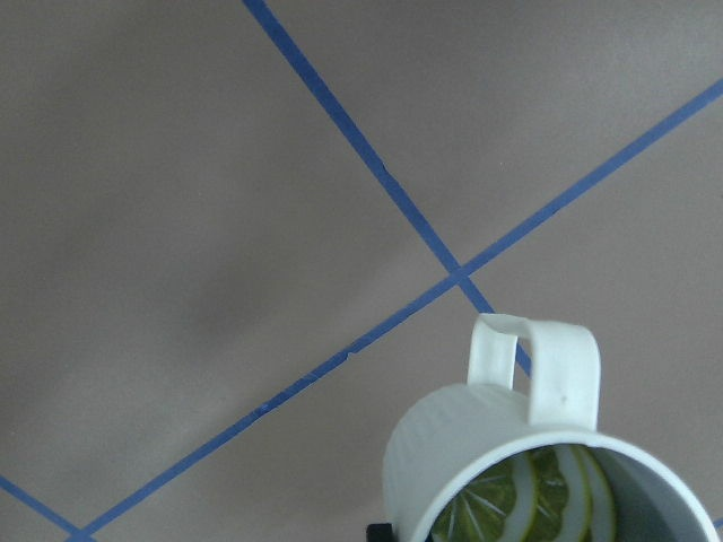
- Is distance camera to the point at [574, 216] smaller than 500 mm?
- Yep.
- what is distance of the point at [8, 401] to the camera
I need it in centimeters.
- 39.2 cm.
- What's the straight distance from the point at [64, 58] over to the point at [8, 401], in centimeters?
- 25.4 cm.
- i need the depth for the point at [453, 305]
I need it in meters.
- 0.396 m.
